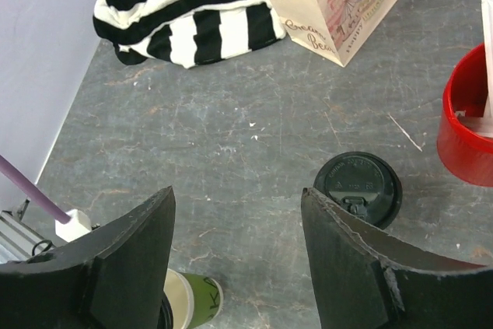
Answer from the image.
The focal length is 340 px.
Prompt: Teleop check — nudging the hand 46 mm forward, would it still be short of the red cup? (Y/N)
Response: Y.

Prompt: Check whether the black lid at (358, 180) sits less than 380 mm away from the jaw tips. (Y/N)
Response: Y.

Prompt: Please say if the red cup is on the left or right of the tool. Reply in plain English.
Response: Should be right.

